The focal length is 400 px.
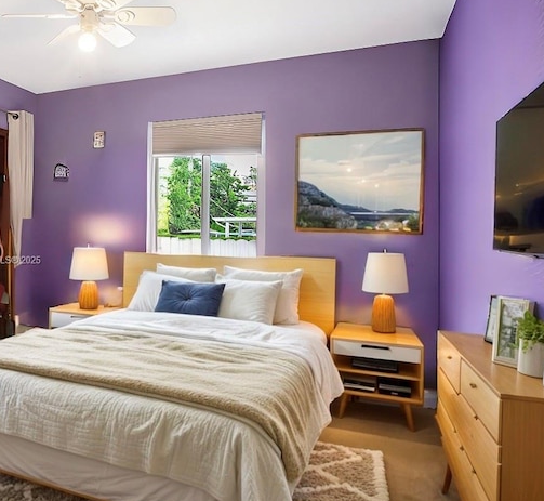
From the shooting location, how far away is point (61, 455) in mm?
1621

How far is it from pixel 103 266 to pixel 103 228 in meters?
0.48

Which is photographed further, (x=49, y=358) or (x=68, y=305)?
(x=68, y=305)

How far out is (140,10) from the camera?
85.8 inches

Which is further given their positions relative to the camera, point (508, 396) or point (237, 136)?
point (237, 136)

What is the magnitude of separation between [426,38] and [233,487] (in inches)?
129

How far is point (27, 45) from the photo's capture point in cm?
318

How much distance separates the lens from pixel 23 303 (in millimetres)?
4100

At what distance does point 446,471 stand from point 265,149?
265 centimetres

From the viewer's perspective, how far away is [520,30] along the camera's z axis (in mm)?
1702

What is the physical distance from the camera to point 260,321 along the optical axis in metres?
2.79

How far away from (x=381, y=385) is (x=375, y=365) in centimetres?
15

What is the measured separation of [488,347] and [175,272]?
94.0 inches

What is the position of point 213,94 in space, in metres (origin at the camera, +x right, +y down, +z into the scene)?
(-0.54, -1.41, 3.66)

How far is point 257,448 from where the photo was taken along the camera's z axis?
135 cm

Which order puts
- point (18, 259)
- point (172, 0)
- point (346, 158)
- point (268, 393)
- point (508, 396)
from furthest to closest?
point (18, 259) → point (346, 158) → point (172, 0) → point (268, 393) → point (508, 396)

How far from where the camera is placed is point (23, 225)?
412cm

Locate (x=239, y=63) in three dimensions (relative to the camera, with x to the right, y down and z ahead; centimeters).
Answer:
(-29, -164, 355)

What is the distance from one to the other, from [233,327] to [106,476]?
3.93 feet

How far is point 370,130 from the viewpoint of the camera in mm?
3260

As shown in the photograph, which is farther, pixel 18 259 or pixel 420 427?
pixel 18 259

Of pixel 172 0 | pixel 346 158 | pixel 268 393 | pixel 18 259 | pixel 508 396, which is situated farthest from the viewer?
pixel 18 259

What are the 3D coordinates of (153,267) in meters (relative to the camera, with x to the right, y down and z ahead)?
(-1.12, 0.16, 3.71)
